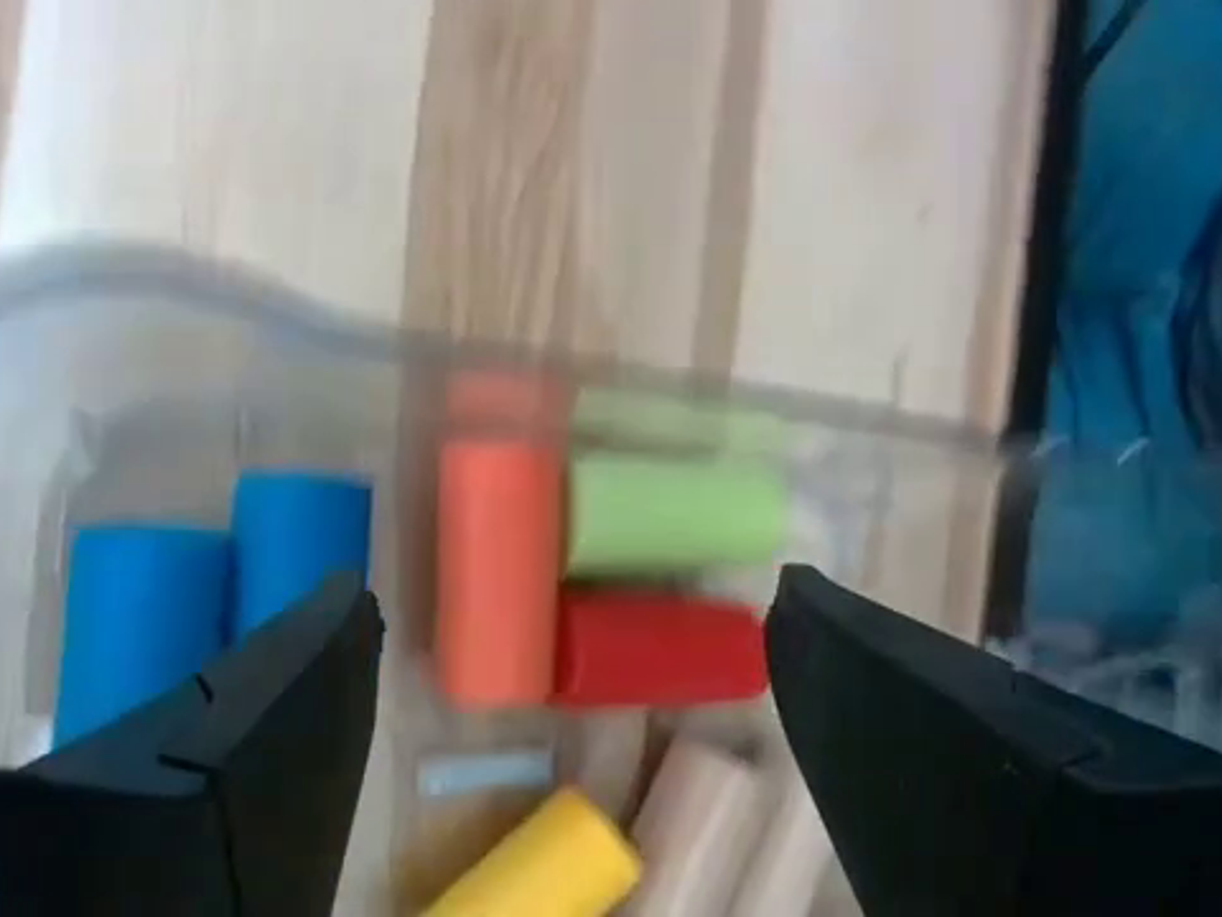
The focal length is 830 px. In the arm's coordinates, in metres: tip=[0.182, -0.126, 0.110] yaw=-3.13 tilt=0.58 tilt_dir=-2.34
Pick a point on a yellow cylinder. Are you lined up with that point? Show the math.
Yellow cylinder: pixel (556, 869)
Going straight down, the gripper lands at: (362, 566)
Gap right in the picture ~ 0.045 m
Gap up in the picture ~ -0.076 m
Picture right, in the arm's axes = (cos(yaw), sin(yaw)) = (cos(-3.13), sin(-3.13)) = (-1.000, -0.012)
Picture up, in the arm's axes = (-sin(yaw), cos(yaw)) = (0.012, -1.000)
Move = gap right * picture right + gap up * picture up = 0.045 * (-1.000, -0.012) + (-0.076) * (0.012, -1.000) = (-0.046, 0.075) m
Target = tip + move = (0.182, -0.126) + (-0.046, 0.075) = (0.136, -0.051) m
Distance to move = sqrt((-0.046)**2 + 0.075**2) = 0.088 m
Lined up (within 0.02 m)? 0.088 >= 0.02, so no
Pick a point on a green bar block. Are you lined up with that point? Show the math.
Green bar block: pixel (670, 518)
Going straight down, the gripper lands at: (362, 566)
Gap right in the picture ~ 0.068 m
Gap up in the picture ~ 0.012 m
Picture right, in the arm's axes = (cos(yaw), sin(yaw)) = (cos(-3.13), sin(-3.13)) = (-1.000, -0.012)
Picture up, in the arm's axes = (-sin(yaw), cos(yaw)) = (0.012, -1.000)
Move = gap right * picture right + gap up * picture up = 0.068 * (-1.000, -0.012) + 0.012 * (0.012, -1.000) = (-0.068, -0.013) m
Target = tip + move = (0.182, -0.126) + (-0.068, -0.013) = (0.114, -0.139) m
Distance to move = sqrt((-0.068)**2 + (-0.013)**2) = 0.069 m
Lined up (within 0.02 m)? 0.069 >= 0.02, so no
